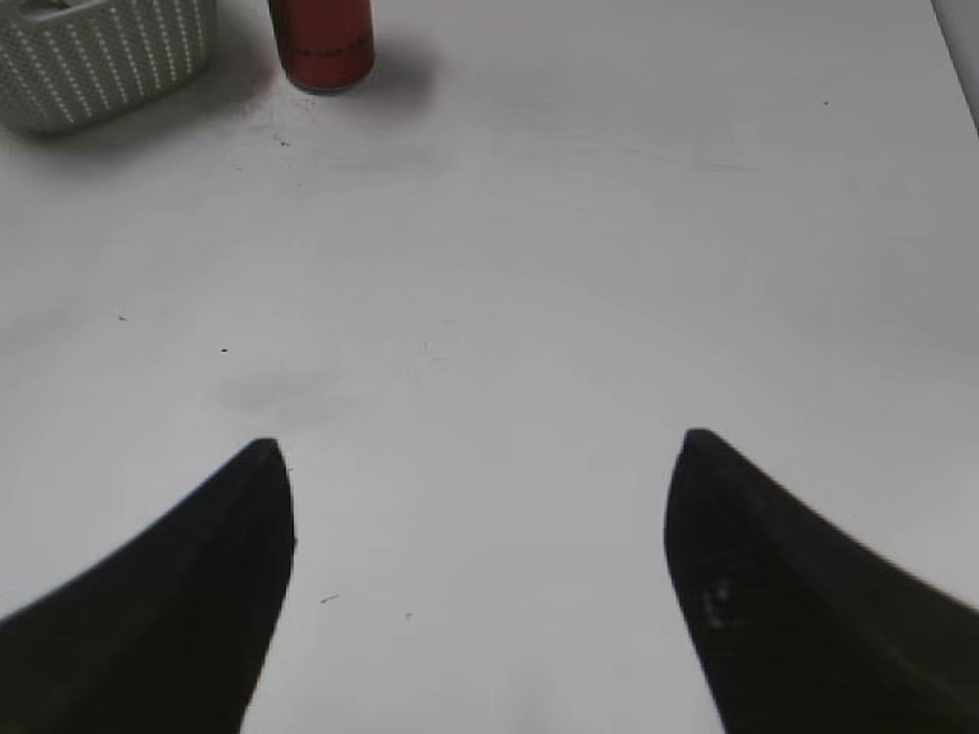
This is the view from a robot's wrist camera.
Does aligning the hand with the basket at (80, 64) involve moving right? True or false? False
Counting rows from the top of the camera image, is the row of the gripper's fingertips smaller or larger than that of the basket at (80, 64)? Larger
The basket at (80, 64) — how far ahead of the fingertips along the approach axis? 30.2 centimeters
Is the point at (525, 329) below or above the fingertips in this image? Above
